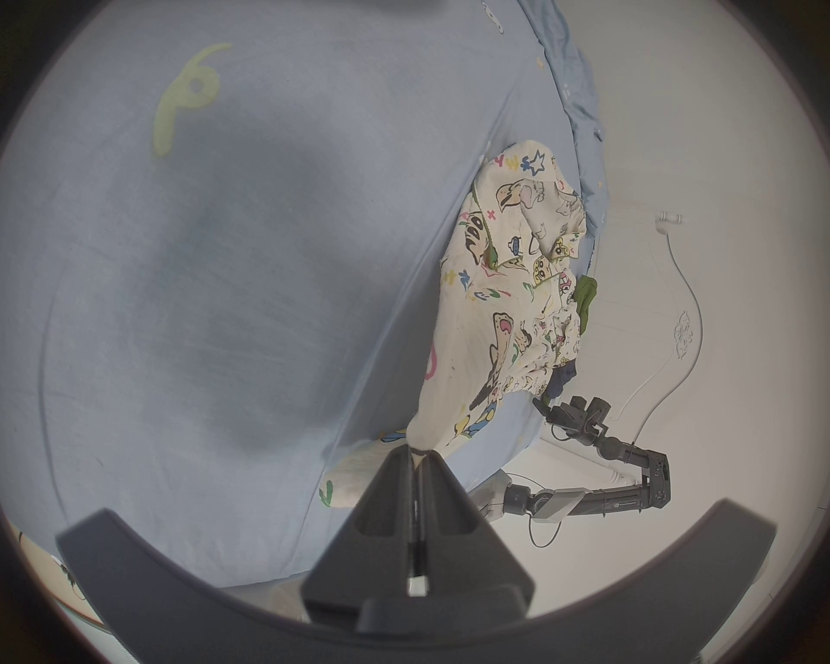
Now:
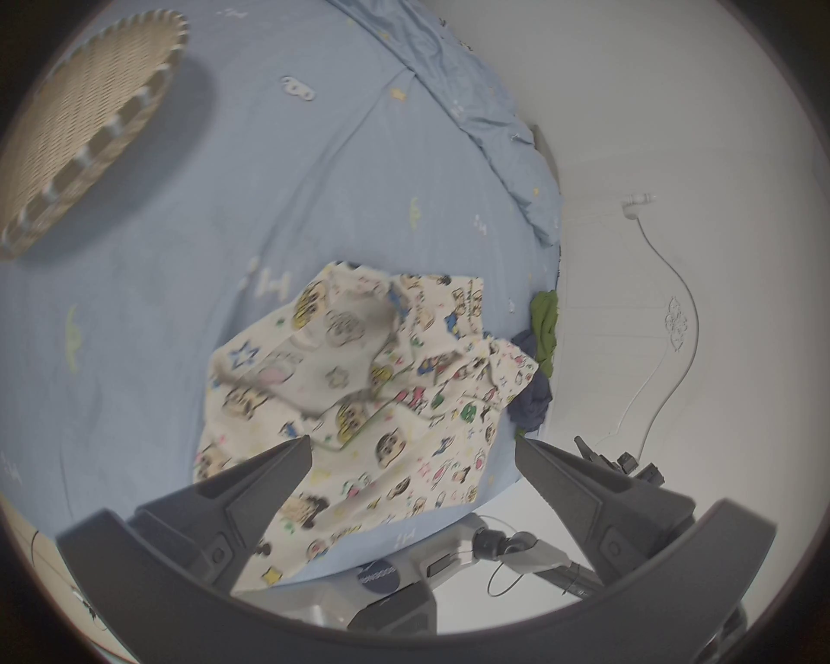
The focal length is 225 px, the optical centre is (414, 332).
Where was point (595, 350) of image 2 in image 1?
[610, 341]
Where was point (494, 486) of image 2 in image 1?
[520, 443]
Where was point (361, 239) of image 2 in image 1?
hidden
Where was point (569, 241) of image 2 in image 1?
[603, 238]
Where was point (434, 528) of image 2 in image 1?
[485, 477]
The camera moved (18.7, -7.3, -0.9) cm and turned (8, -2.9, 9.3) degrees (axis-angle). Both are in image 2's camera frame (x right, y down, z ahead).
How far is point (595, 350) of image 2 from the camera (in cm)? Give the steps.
In image 1: (610, 341)
Lens distortion: too large to triangulate
Estimated depth ≈ 80.3 cm
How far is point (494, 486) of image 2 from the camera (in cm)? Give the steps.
In image 1: (520, 443)
Lens distortion: too large to triangulate
Estimated depth ≈ 57.6 cm
